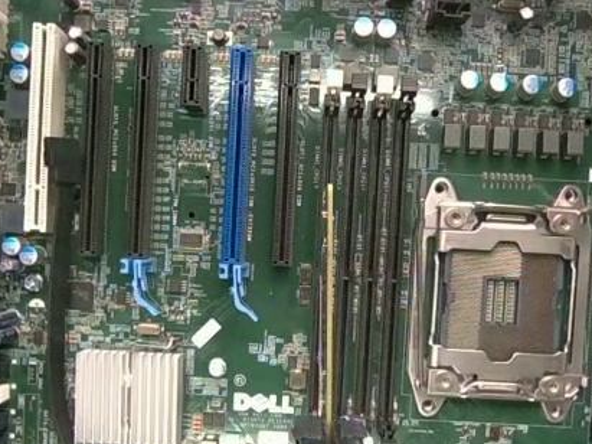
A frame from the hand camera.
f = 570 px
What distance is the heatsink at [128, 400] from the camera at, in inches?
Relative to the camera, the heatsink at [128, 400] sits at a depth of 9.4 inches.

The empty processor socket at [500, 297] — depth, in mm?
The camera is separated from the empty processor socket at [500, 297] by 242 millimetres.

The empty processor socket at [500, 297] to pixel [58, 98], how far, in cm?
The 3D distance between the empty processor socket at [500, 297] and pixel [58, 98] comes to 20.6 centimetres.

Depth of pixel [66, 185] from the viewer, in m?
Relative to the camera, pixel [66, 185] sits at a depth of 0.231 metres.

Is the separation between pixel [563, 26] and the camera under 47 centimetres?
Yep.

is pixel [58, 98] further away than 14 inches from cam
Nope.

